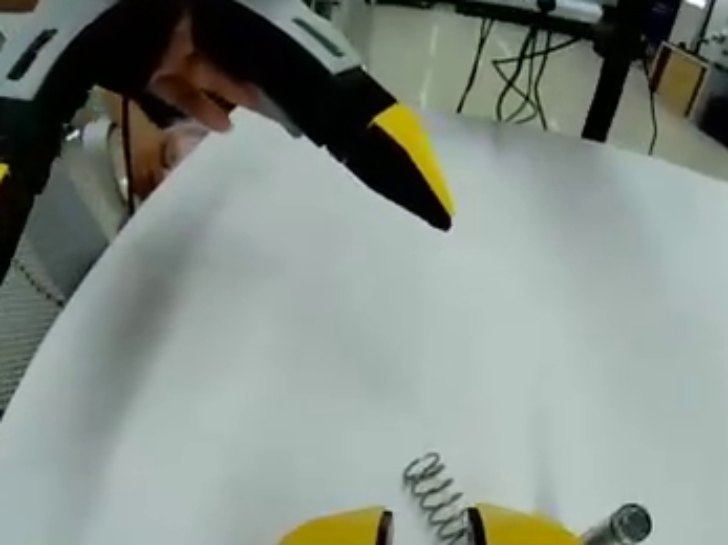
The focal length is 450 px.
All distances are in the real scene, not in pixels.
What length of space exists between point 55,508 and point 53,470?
0.017 meters

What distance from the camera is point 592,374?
0.187 metres

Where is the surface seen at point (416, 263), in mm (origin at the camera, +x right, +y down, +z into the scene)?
(29, -5, 243)

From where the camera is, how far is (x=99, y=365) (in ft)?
0.578

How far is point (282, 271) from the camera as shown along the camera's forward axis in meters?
0.232

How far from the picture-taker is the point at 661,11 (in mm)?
3787

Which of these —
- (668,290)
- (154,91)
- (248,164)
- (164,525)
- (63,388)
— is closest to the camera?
(164,525)

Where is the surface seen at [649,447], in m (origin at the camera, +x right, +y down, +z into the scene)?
(0.124, 0.075, 0.155)

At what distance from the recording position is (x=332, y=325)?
204 millimetres

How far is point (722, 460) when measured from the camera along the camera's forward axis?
0.478ft

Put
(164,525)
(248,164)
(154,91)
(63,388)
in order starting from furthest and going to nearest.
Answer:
(248,164), (154,91), (63,388), (164,525)

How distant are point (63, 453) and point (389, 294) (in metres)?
0.171

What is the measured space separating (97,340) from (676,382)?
293 millimetres

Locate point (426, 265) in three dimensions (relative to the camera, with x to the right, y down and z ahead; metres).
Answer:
(0.034, -0.004, 0.242)

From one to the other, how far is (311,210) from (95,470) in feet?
0.638

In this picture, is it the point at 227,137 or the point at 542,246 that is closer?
the point at 542,246

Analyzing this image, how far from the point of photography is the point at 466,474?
0.148 meters

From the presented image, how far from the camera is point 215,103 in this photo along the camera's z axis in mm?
203

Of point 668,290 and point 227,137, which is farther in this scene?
point 227,137

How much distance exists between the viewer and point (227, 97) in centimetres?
19.1

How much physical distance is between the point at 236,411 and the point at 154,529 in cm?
5.8

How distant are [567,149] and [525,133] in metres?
0.047
